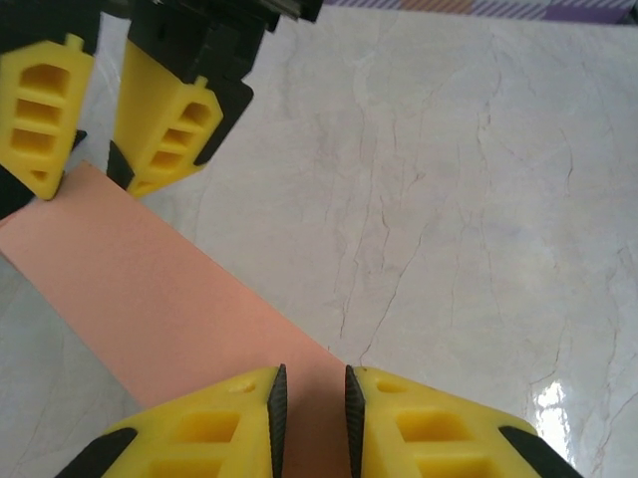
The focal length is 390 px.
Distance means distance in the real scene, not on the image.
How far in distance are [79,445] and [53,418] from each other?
21mm

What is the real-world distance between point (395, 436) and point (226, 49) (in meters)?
0.112

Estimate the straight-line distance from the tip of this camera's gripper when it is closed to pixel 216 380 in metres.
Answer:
0.027

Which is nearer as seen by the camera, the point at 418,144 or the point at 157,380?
the point at 157,380

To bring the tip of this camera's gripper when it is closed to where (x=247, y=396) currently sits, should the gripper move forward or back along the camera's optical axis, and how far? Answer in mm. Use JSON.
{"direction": "back", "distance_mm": 20}

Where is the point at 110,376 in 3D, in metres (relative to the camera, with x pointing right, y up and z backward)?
(-0.107, -0.072, -0.205)

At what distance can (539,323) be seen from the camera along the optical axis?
0.709ft

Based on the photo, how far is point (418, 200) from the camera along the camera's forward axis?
0.271m

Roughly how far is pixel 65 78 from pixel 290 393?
0.104 m

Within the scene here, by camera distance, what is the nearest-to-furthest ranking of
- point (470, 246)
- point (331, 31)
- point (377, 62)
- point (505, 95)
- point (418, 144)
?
point (470, 246)
point (418, 144)
point (505, 95)
point (377, 62)
point (331, 31)

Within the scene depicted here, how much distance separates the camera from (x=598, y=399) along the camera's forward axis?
7.56 inches

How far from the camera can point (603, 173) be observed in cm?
28.2

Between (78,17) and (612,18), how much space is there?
58.9 centimetres

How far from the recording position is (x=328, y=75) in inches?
14.34

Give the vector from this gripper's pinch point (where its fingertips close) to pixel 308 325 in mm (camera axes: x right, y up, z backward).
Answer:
(-4, -12, -126)

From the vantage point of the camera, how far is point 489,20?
418 mm

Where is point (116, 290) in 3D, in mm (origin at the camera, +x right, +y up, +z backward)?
(-58, -15, -115)

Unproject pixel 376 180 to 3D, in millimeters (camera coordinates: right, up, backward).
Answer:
(45, 43, -283)

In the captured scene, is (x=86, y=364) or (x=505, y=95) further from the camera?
(x=505, y=95)

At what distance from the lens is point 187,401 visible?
7.1 centimetres

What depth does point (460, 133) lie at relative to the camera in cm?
31.1

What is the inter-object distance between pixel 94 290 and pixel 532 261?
236 millimetres

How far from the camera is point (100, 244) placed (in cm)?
12.3

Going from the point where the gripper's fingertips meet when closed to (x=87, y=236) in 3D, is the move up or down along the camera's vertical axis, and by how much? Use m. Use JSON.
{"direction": "up", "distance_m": 0.036}

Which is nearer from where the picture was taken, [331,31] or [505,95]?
[505,95]

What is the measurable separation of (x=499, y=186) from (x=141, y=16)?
9.53 inches

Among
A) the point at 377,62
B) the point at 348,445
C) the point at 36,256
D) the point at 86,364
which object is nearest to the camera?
the point at 348,445
